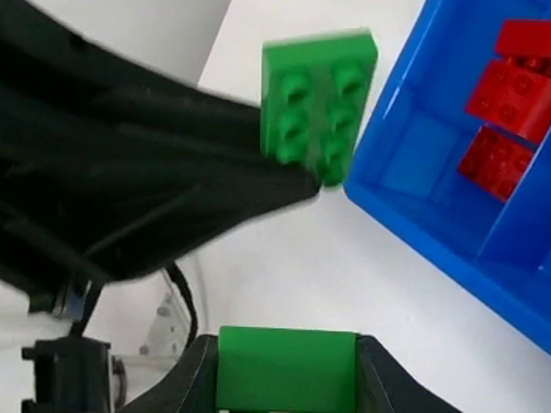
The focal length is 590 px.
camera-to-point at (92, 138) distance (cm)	16.9
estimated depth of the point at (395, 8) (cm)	45.4
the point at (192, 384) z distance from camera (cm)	10.4
